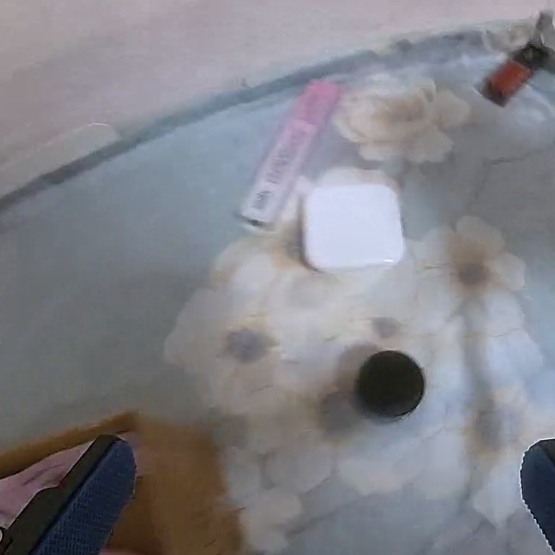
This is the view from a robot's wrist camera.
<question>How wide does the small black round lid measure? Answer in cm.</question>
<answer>3.7 cm</answer>
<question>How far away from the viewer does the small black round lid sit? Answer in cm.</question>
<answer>23.9 cm</answer>
